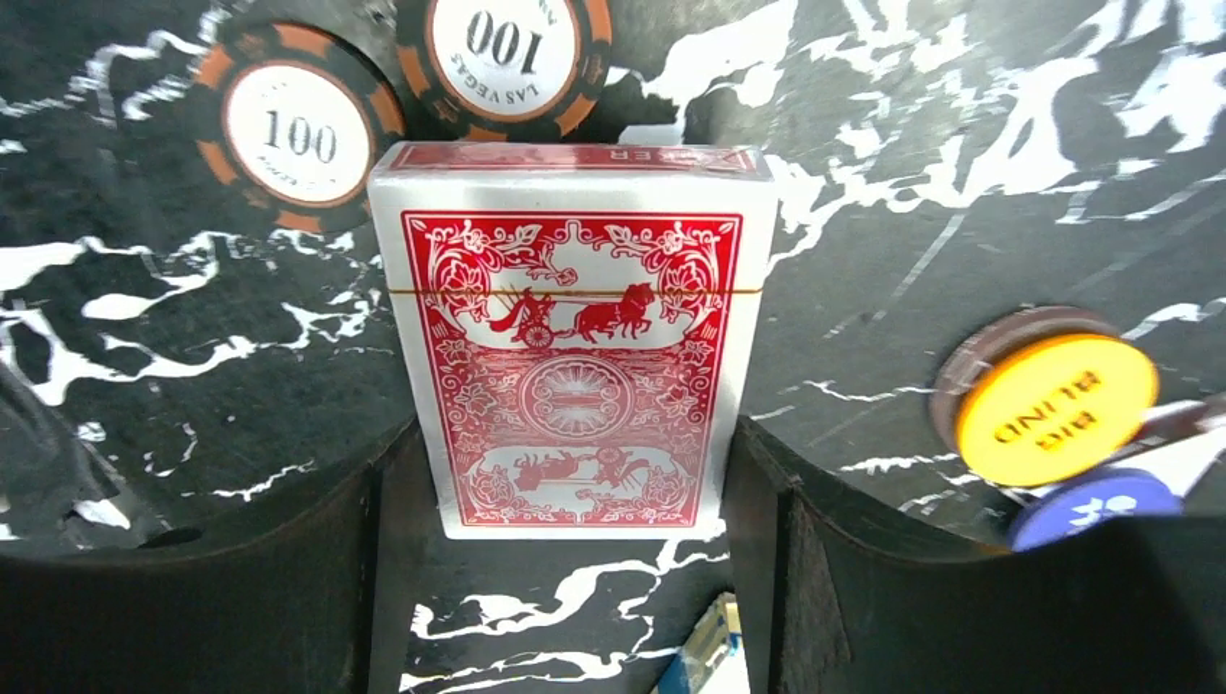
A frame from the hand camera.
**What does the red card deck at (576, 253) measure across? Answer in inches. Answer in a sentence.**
The red card deck at (576, 253) has a width of 2.5 in.

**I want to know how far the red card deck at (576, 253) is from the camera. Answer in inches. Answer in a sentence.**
Looking through the camera, the red card deck at (576, 253) is about 4.1 in away.

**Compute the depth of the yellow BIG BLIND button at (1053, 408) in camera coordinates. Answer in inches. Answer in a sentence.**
The distance from the camera to the yellow BIG BLIND button at (1053, 408) is 6.4 in.

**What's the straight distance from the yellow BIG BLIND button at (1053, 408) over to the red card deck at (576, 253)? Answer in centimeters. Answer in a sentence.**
The direct distance between the yellow BIG BLIND button at (1053, 408) and the red card deck at (576, 253) works out to 13.7 cm.

